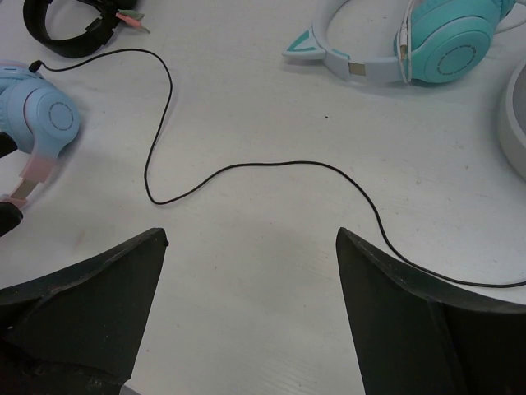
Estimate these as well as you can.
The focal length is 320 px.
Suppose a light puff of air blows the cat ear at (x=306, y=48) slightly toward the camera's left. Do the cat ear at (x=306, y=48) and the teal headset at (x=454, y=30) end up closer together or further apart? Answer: Further apart
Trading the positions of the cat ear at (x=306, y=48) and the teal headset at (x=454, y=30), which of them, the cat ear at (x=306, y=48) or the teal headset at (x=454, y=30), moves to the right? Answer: The cat ear
